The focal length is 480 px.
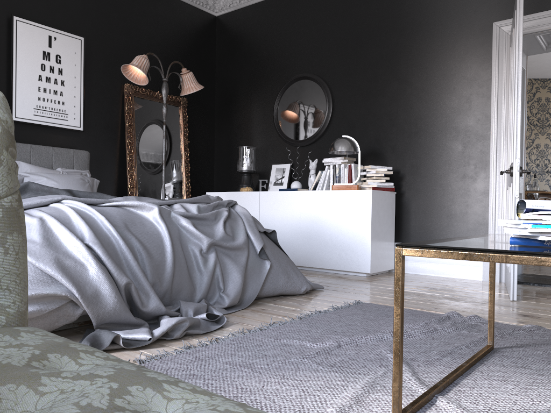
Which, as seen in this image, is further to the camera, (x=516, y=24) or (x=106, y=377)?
(x=516, y=24)

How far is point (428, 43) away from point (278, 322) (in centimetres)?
375

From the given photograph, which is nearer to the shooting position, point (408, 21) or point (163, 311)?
point (163, 311)

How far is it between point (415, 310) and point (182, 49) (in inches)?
196

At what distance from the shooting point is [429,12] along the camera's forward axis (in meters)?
5.07

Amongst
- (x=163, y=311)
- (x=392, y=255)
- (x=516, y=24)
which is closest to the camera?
(x=163, y=311)

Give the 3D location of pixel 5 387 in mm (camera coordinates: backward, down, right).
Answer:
(-557, 200, -316)

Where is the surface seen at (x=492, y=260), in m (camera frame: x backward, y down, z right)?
(-1.29, 0.12, 0.59)

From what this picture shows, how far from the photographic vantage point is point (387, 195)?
16.6 ft

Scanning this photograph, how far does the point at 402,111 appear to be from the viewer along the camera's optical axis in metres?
5.26

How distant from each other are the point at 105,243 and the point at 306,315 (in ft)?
4.17

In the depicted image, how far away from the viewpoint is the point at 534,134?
11371 millimetres

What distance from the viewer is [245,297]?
3.32 meters

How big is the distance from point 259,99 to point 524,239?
547 cm

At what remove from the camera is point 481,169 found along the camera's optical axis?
4.74 meters

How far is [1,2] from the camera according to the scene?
4.77m

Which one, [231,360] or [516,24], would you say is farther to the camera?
[516,24]

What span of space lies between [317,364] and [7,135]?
4.89 ft

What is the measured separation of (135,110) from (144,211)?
3296mm

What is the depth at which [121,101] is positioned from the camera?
5.86 meters

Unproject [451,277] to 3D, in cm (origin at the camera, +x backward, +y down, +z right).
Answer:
(-488, 63, 180)

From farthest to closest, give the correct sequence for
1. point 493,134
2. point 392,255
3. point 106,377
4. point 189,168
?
point 189,168
point 392,255
point 493,134
point 106,377

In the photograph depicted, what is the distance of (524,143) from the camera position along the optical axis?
5.13 m
